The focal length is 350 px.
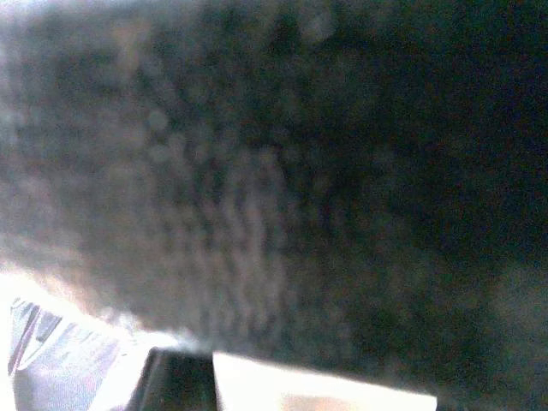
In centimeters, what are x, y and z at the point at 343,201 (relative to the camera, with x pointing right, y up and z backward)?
(1.2, 0.0, -6.2)

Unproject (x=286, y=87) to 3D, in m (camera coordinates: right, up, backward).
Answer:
(0.002, 0.020, -0.060)

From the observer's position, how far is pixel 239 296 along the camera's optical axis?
74 millimetres

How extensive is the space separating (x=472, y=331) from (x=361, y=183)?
3.3 cm

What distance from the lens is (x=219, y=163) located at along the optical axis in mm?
67

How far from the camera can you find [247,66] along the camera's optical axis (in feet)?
0.20

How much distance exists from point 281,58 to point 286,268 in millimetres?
39

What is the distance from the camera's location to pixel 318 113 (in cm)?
6.0

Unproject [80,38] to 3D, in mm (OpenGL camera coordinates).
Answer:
(-38, 32, -68)

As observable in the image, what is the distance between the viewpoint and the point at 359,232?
63mm

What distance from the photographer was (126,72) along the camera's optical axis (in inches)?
2.65

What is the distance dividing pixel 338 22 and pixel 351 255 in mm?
40

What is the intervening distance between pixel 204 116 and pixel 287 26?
0.072 ft

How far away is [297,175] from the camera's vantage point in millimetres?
64

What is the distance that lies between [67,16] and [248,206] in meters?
0.05

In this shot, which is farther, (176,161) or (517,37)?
(176,161)

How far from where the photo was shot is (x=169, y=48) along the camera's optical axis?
0.06 m

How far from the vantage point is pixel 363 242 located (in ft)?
0.21
